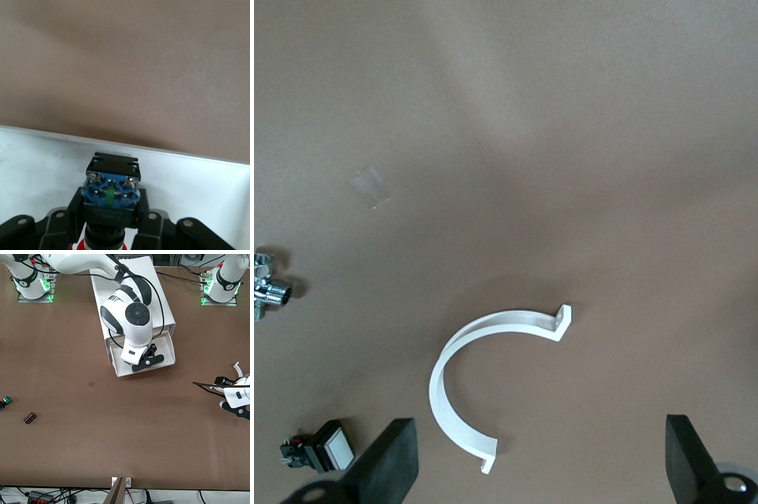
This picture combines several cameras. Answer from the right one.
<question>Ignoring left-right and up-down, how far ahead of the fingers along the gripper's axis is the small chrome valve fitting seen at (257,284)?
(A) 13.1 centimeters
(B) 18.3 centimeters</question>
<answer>(B) 18.3 centimeters</answer>
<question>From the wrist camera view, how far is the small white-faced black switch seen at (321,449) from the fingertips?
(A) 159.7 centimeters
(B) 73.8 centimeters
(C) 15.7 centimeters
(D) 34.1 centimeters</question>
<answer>(D) 34.1 centimeters</answer>
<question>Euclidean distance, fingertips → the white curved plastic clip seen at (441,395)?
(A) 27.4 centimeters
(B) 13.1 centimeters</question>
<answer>(A) 27.4 centimeters</answer>
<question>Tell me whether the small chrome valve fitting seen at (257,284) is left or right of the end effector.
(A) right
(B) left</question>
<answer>(B) left</answer>
